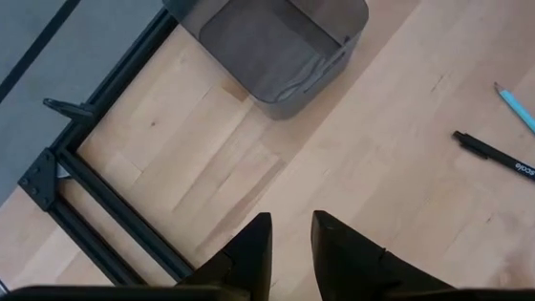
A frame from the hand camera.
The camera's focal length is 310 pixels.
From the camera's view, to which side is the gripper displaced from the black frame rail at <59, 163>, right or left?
right
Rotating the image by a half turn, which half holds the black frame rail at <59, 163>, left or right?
right
